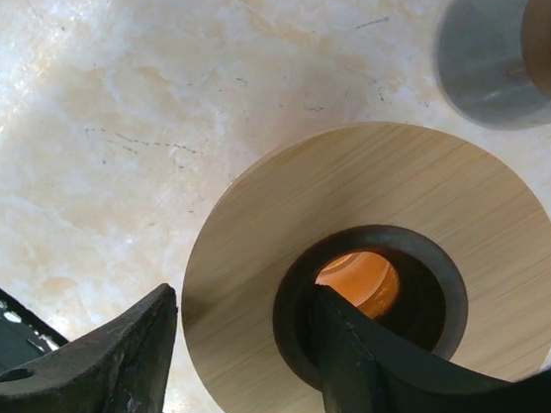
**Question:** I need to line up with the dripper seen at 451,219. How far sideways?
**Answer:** right: 2.4 inches

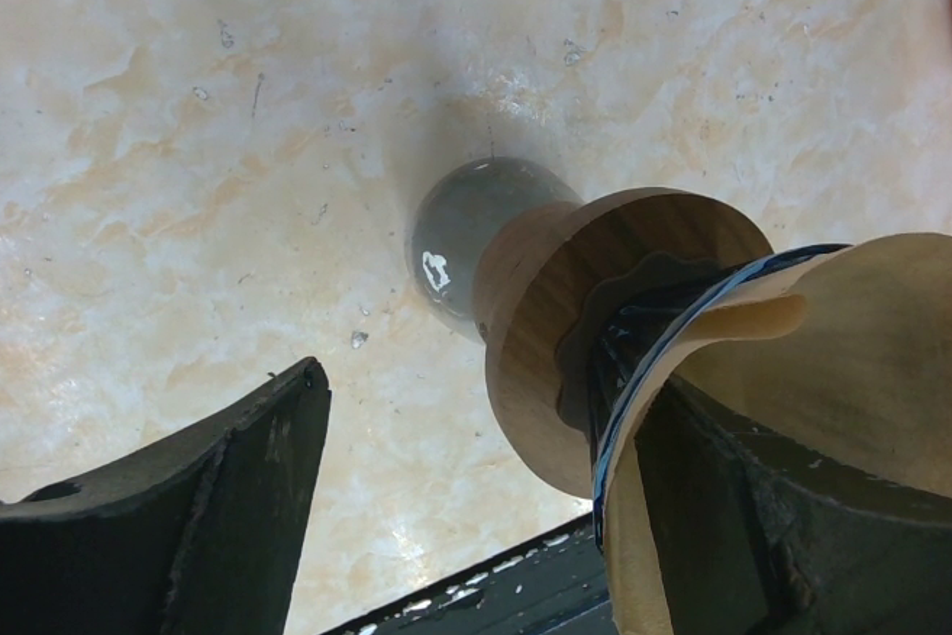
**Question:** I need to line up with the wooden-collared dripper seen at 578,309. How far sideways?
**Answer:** right: 1.1 inches

